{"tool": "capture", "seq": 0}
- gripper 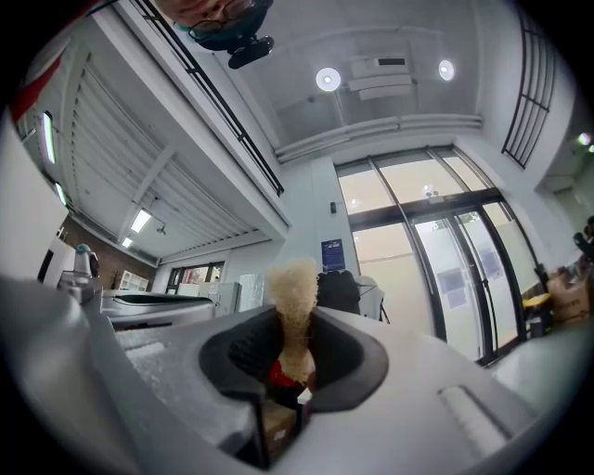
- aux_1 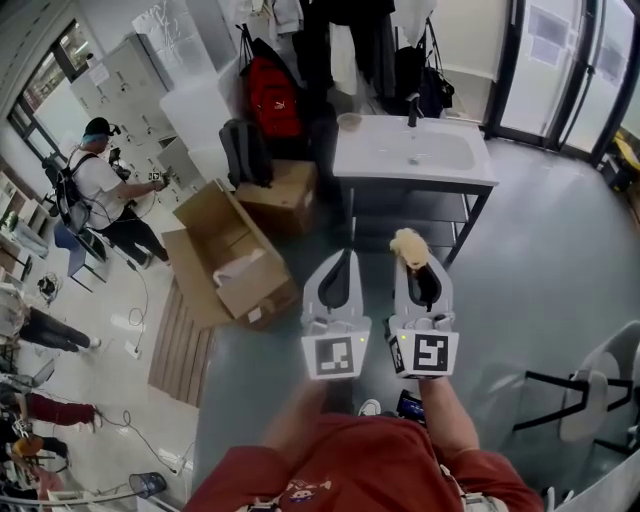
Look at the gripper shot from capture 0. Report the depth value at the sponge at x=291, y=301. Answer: 8 centimeters
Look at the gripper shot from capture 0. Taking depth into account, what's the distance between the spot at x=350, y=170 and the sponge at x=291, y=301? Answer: 384 centimeters
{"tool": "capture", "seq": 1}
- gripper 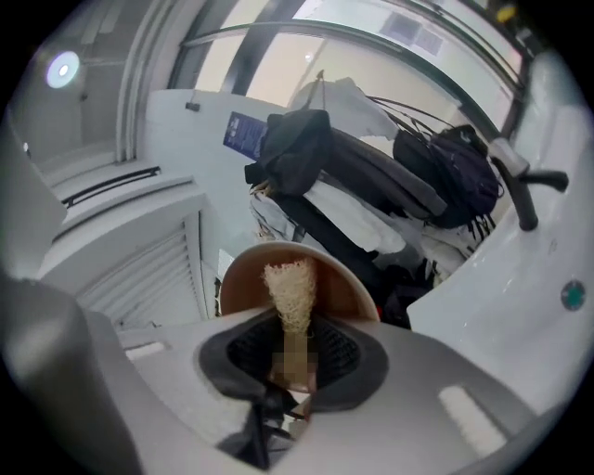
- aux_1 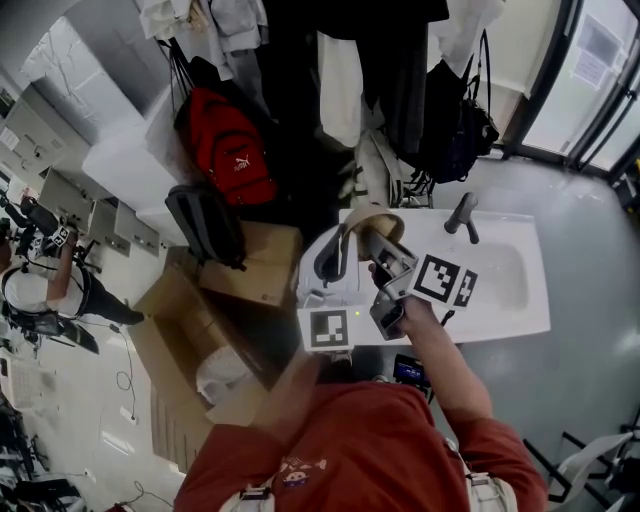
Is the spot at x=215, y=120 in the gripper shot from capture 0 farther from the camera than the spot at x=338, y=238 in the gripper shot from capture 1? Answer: Yes
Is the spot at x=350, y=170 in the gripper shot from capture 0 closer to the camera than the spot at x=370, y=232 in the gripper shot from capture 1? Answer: No
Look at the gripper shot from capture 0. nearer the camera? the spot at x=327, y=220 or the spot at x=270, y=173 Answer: The spot at x=327, y=220
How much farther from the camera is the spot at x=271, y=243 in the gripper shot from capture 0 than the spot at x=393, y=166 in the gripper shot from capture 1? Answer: 207 centimeters
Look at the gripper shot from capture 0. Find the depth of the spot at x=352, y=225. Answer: 236 centimeters
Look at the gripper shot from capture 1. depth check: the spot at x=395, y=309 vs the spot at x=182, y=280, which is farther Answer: The spot at x=182, y=280
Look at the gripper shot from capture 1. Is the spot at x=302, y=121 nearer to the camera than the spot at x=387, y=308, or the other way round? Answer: The spot at x=302, y=121
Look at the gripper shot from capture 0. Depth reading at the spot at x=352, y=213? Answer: 253 centimeters
